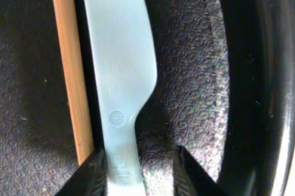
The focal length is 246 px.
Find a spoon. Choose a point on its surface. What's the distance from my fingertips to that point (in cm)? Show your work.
Where the fingertips would meet: at (138, 167), depth ~ 9.5 cm
Spoon: at (119, 56), depth ~ 9.1 cm
Forward = object depth - fingertip depth = 9.1 - 9.5 = -0.4 cm
Right of the fingertips ~ -0.7 cm
Down from the fingertips ~ -4.3 cm
Total distance = sqrt(forward**2 + right**2 + down**2) = sqrt((-0.4)**2 + (-0.7)**2 + (-4.3)**2) = 4.4 cm
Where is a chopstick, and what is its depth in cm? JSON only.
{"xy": [67, 50], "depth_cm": 9.1}
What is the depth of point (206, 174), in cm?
7.5
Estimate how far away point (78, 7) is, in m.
0.089
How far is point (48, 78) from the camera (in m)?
0.099
